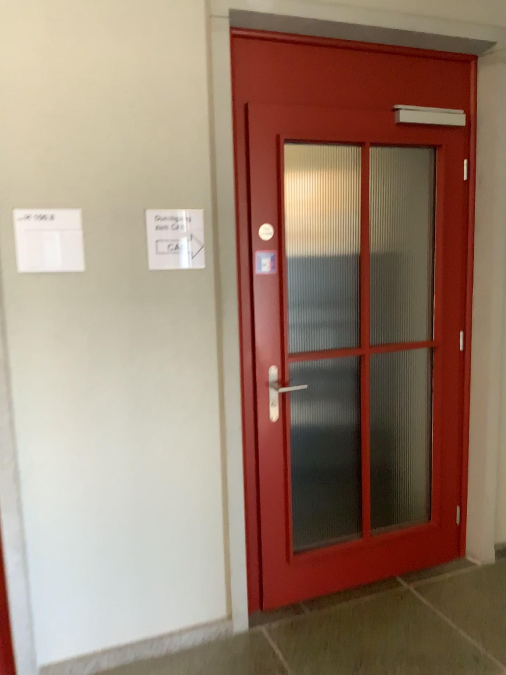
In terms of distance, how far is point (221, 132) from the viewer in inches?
81.1

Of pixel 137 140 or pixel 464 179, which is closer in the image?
pixel 137 140

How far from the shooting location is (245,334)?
2283 mm

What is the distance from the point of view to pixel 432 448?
278 cm

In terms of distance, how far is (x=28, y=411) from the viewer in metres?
1.96

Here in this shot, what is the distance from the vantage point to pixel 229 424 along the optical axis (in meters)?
2.25

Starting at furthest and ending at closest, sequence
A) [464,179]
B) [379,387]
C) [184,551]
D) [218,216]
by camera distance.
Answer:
[379,387] > [464,179] > [184,551] > [218,216]

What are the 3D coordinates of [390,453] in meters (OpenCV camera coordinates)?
(0.73, 0.65, 2.99)

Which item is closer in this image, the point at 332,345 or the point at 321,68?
the point at 321,68

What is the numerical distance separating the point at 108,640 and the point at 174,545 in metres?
0.42

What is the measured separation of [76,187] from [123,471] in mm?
1042

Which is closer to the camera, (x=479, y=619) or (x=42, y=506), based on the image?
(x=42, y=506)

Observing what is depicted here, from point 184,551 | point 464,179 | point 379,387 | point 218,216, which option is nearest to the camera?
point 218,216

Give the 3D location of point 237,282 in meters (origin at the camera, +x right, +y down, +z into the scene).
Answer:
(-0.06, -0.19, 2.22)

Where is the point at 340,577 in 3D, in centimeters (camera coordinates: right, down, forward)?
(40, 113, 258)

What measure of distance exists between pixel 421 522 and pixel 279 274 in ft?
4.86

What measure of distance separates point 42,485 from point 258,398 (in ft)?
2.90

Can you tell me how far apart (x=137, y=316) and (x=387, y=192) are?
152cm

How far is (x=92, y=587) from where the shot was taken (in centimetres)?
212

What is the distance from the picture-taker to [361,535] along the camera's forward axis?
8.69 feet

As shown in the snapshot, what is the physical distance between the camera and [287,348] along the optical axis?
2607 millimetres

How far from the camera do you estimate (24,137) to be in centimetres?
186

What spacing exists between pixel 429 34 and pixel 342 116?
50 centimetres
